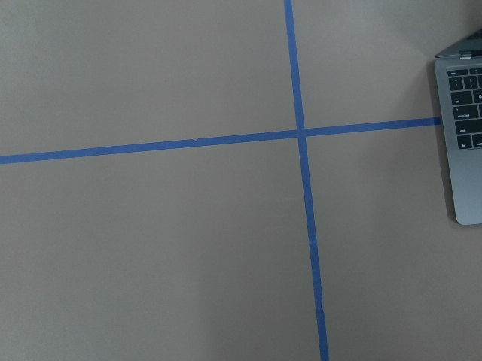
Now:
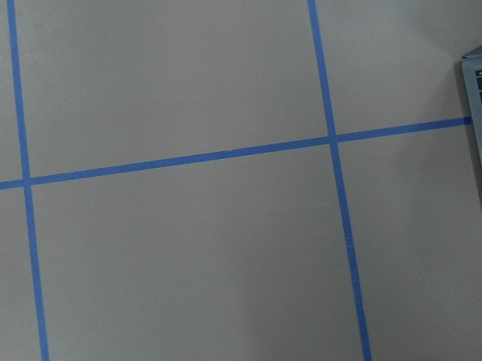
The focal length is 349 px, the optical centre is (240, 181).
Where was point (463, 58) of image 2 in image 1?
[436, 57]
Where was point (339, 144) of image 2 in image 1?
[307, 138]
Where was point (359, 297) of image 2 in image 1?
[320, 295]
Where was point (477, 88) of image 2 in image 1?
[449, 88]
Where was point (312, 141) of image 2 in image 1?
[280, 134]
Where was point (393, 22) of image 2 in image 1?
[368, 18]
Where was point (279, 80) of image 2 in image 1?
[250, 70]
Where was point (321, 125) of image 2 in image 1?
[290, 118]
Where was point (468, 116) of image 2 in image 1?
[438, 116]
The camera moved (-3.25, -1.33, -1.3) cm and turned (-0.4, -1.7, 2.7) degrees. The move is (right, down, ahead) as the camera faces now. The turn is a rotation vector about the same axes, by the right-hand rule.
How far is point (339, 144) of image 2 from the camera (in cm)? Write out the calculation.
Match in image 1: (307, 138)
Lens distortion: small
Without the rotation = (307, 138) rotated by (0.4, 1.7, -2.7) degrees = (316, 132)
Parallax in x = 316 − 339 = -23 px
Pixels from centre = 316 − 240 = 76 px
Depth = (focal length × move right − pixels from centre × move ahead) / parallax = (349 × (-3.25) − 76 × (-1.3)) / (-23) = (-1134.25 − (-98.8)) / (-23) = -1035.45 / (-23) = 45.0 cm
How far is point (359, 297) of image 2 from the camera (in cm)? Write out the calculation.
Match in image 1: (320, 295)
Lens distortion: small
Without the rotation = (320, 295) rotated by (0.4, 1.7, -2.7) degrees = (336, 289)
Parallax in x = 336 − 359 = -23 px
Pixels from centre = 336 − 240 = 96 px
Depth = (focal length × move right − pixels from centre × move ahead) / parallax = (349 × (-3.25) − 96 × (-1.3)) / (-23) = (-1134.25 − (-124.8)) / (-23) = -1009.45 / (-23) = 43.9 cm
